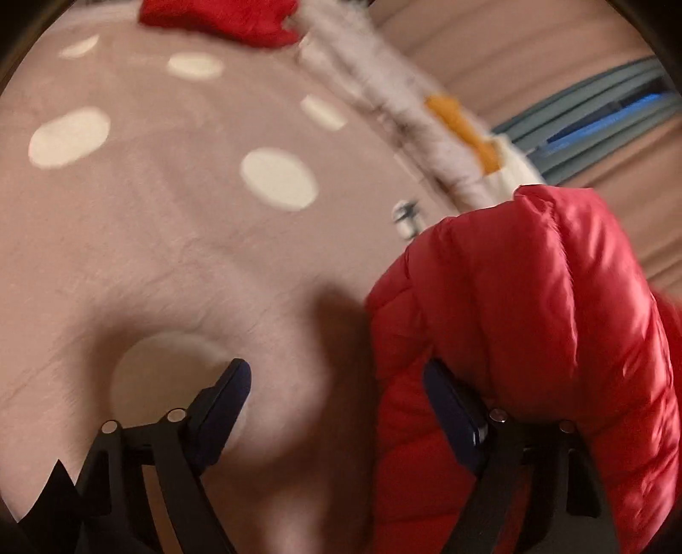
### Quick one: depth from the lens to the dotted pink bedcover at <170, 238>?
It's 0.126 metres away.

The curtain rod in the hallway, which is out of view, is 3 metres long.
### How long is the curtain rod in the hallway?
3 metres

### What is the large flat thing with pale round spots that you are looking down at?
It looks like a bedcover or blanket with a dotted pattern.

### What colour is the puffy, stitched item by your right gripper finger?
It is red.

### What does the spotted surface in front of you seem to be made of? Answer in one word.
Fabric

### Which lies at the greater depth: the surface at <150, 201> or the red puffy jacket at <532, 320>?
Farther: the surface at <150, 201>

